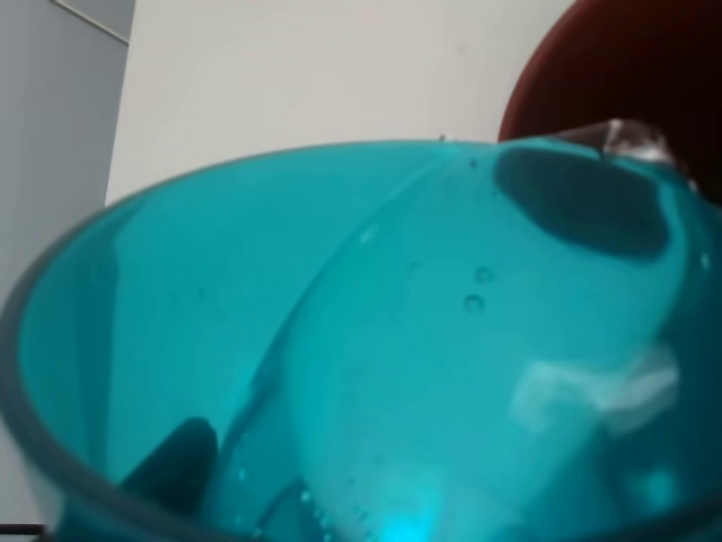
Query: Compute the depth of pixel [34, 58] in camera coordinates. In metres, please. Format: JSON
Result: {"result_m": 0.584}
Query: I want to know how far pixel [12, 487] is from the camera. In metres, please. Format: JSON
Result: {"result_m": 0.530}
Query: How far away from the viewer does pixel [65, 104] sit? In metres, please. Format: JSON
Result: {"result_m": 0.610}
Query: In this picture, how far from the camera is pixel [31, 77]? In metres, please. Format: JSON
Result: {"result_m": 0.584}
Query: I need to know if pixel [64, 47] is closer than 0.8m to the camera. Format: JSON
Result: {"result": true}
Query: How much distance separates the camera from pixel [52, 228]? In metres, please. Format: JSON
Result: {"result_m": 0.589}
